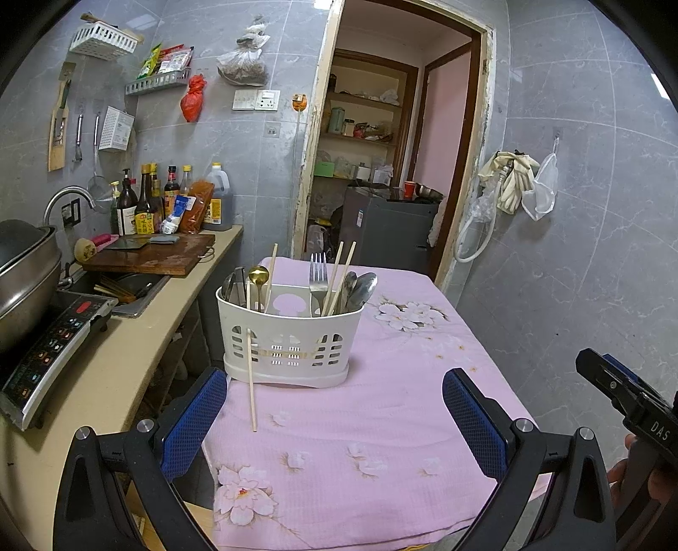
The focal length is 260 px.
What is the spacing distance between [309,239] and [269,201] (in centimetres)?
96.4

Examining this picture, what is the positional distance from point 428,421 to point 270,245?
0.90m

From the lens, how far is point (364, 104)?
1.85 m

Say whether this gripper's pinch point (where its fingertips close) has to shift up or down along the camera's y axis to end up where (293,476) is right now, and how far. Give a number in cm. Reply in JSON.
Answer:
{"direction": "down", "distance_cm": 15.4}

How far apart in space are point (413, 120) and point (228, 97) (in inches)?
66.46

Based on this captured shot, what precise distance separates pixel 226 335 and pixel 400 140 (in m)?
2.22

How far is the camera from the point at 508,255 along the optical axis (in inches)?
35.52

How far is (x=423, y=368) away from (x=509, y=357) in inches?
27.87

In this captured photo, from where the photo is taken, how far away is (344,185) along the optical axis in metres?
2.10

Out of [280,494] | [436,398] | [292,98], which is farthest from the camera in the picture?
[292,98]

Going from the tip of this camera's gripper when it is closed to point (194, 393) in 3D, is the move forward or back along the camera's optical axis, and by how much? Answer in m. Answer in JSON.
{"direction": "back", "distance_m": 0.047}

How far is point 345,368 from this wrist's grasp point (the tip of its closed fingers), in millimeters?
257

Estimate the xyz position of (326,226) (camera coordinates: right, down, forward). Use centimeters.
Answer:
(-7.1, -56.4, 207.6)

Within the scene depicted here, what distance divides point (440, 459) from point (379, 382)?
160mm

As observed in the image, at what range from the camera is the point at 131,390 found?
0.27m

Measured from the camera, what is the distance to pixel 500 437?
6.1 centimetres

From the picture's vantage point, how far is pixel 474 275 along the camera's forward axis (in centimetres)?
113.6

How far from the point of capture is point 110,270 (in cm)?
50.4

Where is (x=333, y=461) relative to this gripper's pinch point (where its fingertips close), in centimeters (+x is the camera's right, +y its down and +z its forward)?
(-0.1, 14.6, 11.3)

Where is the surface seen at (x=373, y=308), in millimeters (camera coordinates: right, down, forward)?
(87, 30, 580)

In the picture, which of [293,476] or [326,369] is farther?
[326,369]

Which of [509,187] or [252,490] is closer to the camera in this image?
[252,490]

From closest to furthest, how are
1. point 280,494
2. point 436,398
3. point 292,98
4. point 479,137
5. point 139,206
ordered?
1. point 280,494
2. point 436,398
3. point 139,206
4. point 292,98
5. point 479,137

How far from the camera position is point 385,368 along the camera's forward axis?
41.4 cm

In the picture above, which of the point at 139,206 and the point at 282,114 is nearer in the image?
the point at 139,206

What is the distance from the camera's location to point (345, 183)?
6.908 feet

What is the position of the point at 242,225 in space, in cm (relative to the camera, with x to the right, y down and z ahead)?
(-36.6, -27.7, 96.7)
